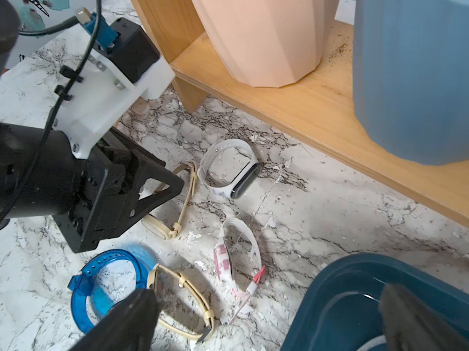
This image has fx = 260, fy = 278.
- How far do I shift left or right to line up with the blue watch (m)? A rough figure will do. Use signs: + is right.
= -0.17
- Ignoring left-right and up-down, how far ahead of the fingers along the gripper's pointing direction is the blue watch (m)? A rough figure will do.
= 0.10
